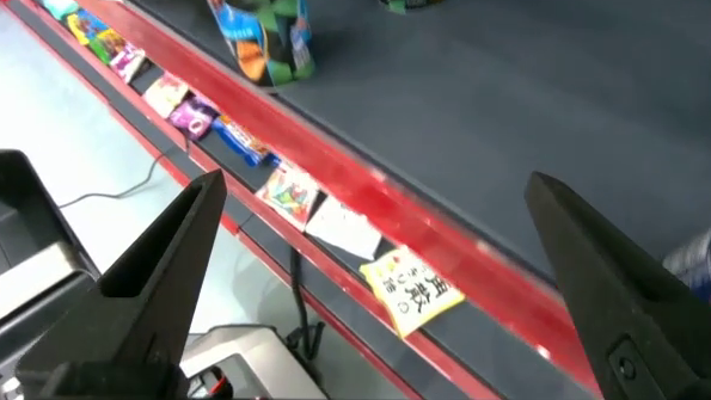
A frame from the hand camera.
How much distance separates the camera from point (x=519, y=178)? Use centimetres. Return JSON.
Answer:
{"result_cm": 25.2}
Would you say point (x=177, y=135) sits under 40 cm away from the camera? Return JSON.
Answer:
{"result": false}
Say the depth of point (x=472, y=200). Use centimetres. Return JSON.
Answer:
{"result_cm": 24.5}
